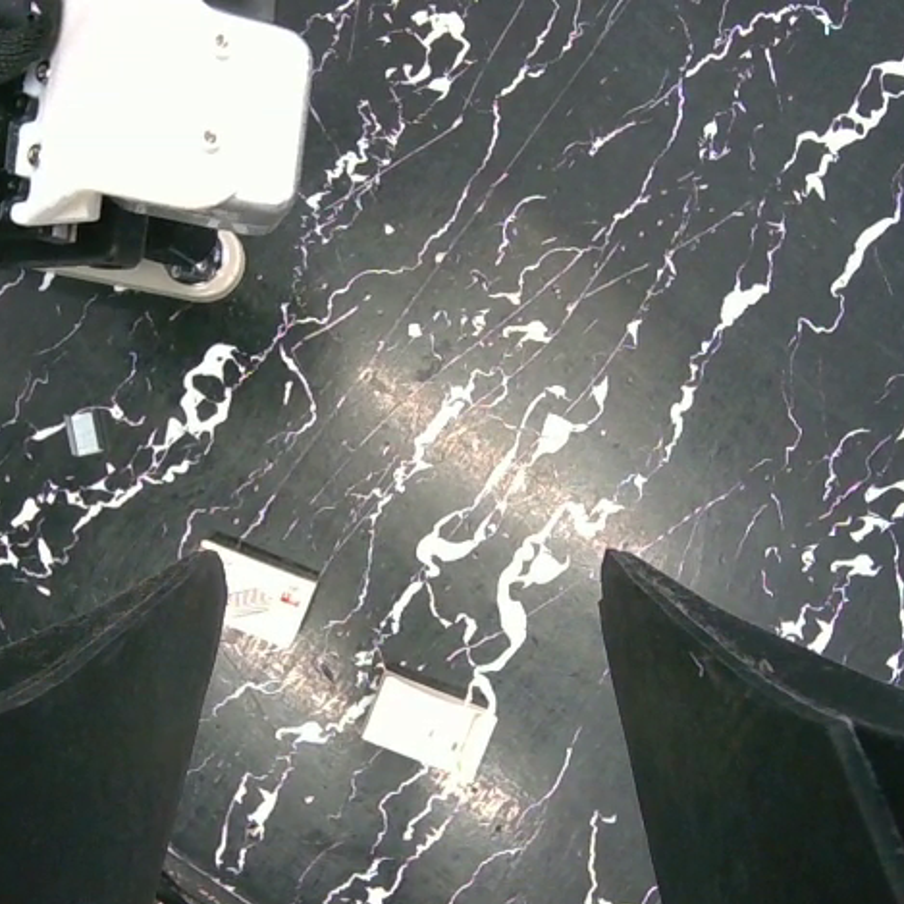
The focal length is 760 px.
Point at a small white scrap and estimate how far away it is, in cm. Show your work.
Pixel: (440, 731)
Endpoints: (374, 706), (484, 748)
Span in pixels = √((484 − 374)² + (748 − 706)²) = 118 px
Actual span ≈ 5.2 cm
Distance = focal length × actual span / span in pixels = 760 × 5.2 / 118 = 33.5 cm
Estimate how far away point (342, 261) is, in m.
0.35
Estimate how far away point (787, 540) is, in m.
0.35
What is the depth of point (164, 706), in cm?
11.4
